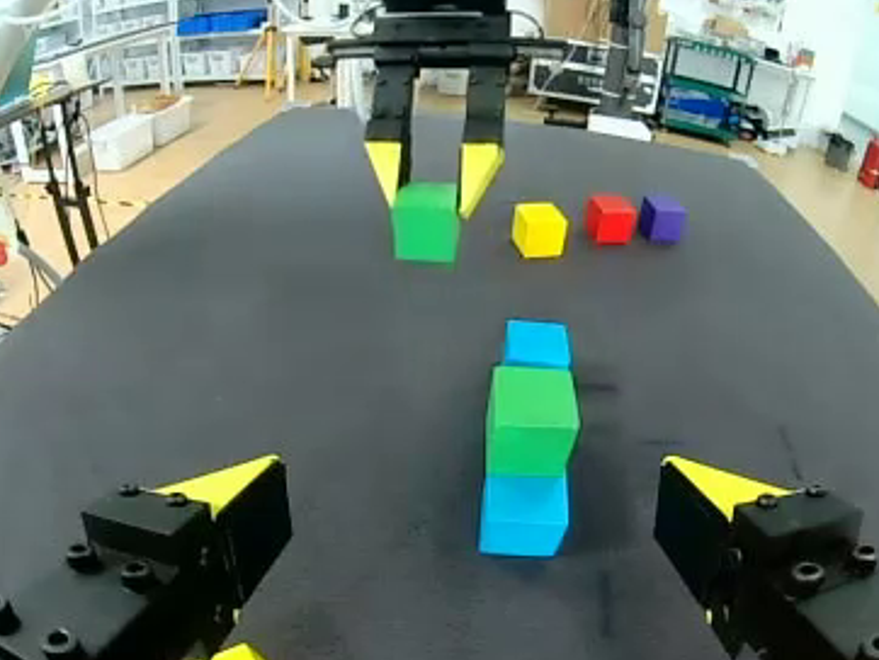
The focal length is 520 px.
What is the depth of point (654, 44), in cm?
361.1
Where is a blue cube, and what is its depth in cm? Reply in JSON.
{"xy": [520, 508], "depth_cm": 17.3}
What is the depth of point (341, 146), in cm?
54.7
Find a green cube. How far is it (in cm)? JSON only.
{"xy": [532, 406], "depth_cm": 17.5}
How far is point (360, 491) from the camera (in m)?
0.201
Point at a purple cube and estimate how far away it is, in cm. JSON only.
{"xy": [661, 219], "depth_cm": 41.5}
